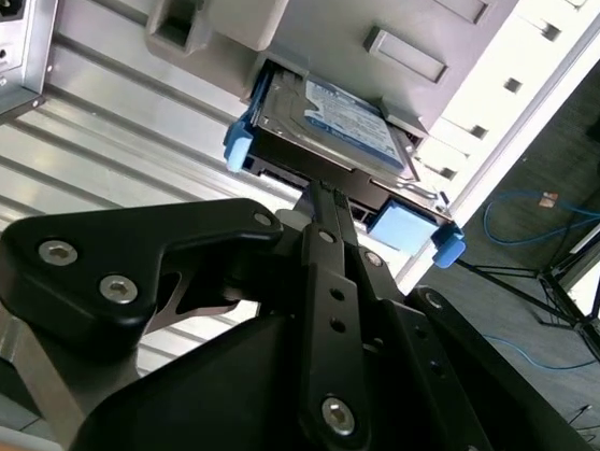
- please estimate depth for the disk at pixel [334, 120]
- approx. 9.2in
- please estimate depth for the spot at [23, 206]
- approx. 14.9in
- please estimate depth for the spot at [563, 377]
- approx. 64.1in
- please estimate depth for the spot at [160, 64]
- approx. 12.4in
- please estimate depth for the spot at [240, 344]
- approx. 3.1in
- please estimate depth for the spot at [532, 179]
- approx. 49.4in
